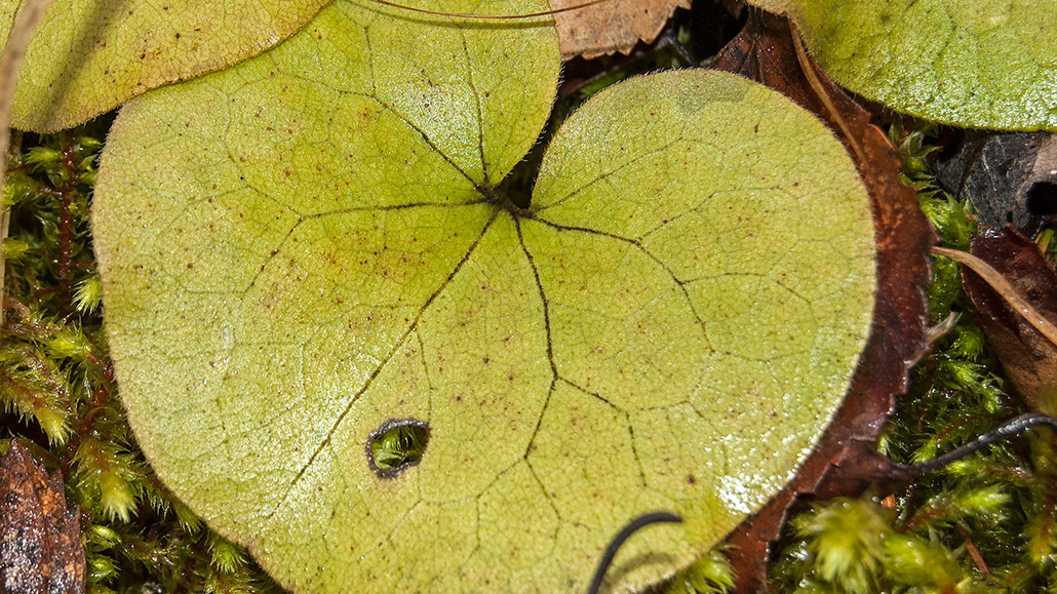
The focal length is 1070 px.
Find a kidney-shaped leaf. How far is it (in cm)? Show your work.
Position in the image: (472, 298)
Endpoints: (100, 267), (865, 329)
Size in pixels = sqrt((865 - 100)**2 + (329 - 267)**2) = 768 px
Actual size ~ 6.1 cm
Depth = focal length * actual size / size in pixels = 1070 * 6.1 / 768 = 8.5 cm
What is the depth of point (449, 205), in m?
0.09
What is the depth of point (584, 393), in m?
0.08
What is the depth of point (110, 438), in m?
0.10
